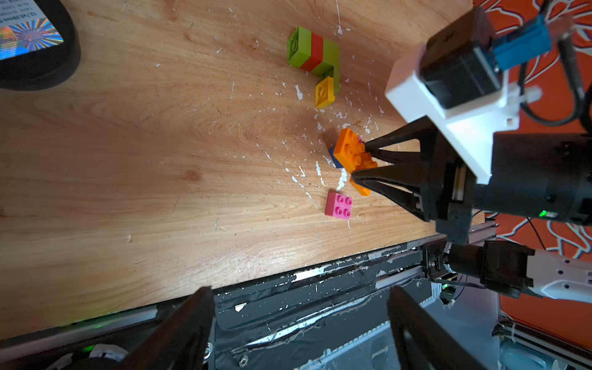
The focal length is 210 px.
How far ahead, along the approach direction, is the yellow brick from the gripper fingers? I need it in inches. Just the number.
9.9
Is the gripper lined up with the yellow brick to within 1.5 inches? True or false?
False
